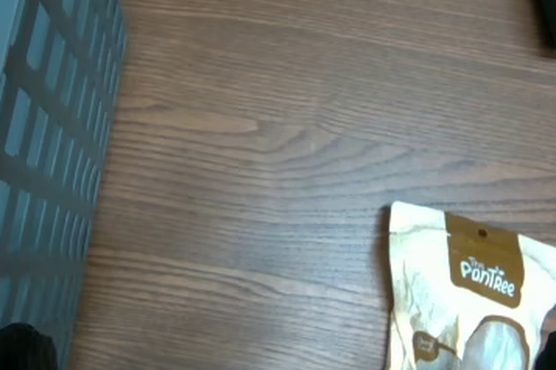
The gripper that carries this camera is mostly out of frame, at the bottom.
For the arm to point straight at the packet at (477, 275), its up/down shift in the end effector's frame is 16.0 cm down.
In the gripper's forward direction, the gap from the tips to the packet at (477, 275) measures 23.3 cm.
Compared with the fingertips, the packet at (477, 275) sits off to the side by 13.9 cm to the right.
